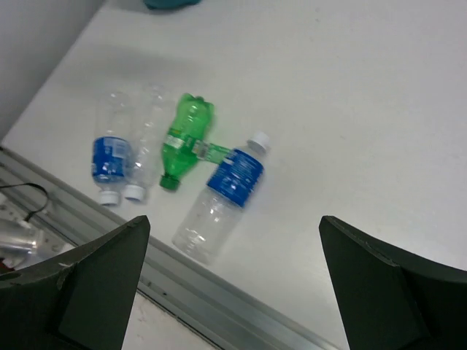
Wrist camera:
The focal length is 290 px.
Input: sideways move needed to align with the white cap @ (135, 192) in cm?
Output: 15.9 left
Input: sideways move needed to align with the green bottle in cm?
Output: 6.9 left
Input: how far ahead along the gripper direction is the green bottle
In cm, please.
Output: 28.5
